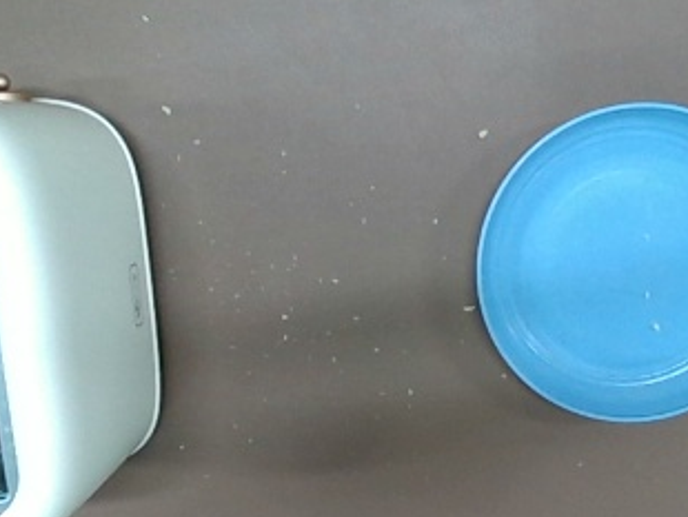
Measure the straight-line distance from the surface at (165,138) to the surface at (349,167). About 4.6 inches.
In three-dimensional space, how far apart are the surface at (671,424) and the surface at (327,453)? About 9.1 inches.
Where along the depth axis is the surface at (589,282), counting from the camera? About 21.2 inches.
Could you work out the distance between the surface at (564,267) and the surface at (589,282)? About 0.7 inches.
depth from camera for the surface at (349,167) About 21.5 inches.
